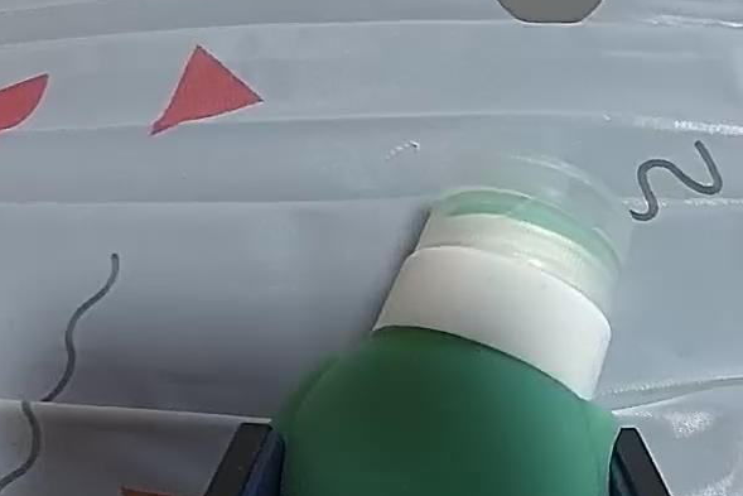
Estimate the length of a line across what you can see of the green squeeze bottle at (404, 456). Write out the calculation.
Physical size ≈ 4.4 cm
Edges: (286, 454), (608, 460)
Size in the image = sqrt((608 - 286)^2 + (460 - 454)^2) = 322 px
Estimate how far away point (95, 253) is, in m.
0.159
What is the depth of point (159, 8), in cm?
19.8
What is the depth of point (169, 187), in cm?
16.7
